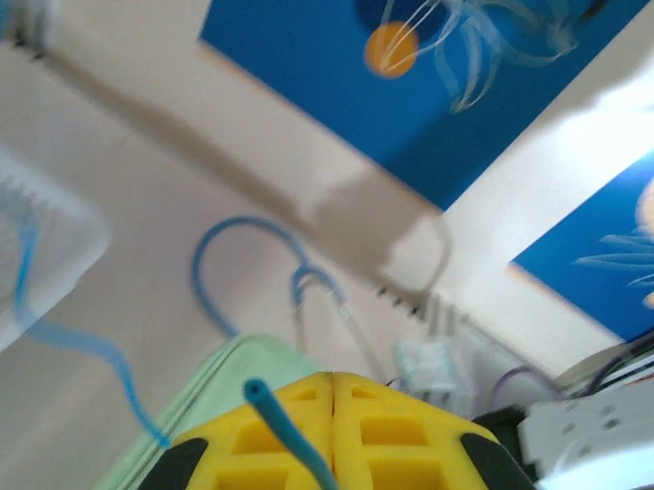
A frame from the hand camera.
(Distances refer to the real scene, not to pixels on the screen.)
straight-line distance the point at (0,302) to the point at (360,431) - 38 cm
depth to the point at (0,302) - 33 cm
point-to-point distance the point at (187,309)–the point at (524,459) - 33 cm
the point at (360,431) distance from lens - 7 cm
